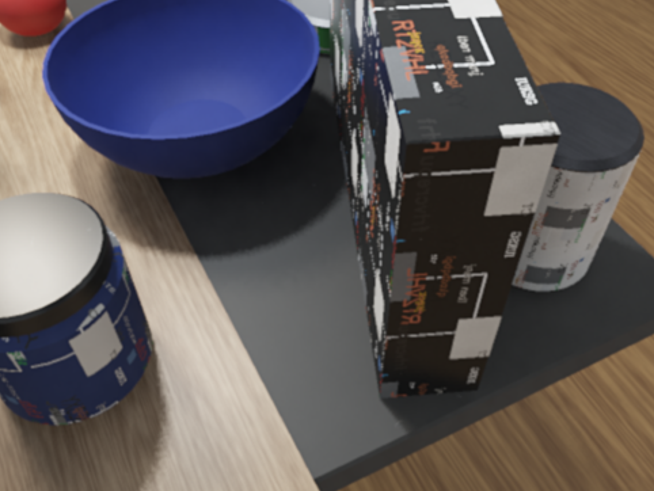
> Of the bowl near (183, 76) and the jar near (44, 307), which sits deeper in the scene?
The bowl
> Say the depth of point (455, 125).
0.242 m
> Find the depth of point (137, 415).
0.371 m
> Estimate the camera's range to point (25, 337).
0.306 m
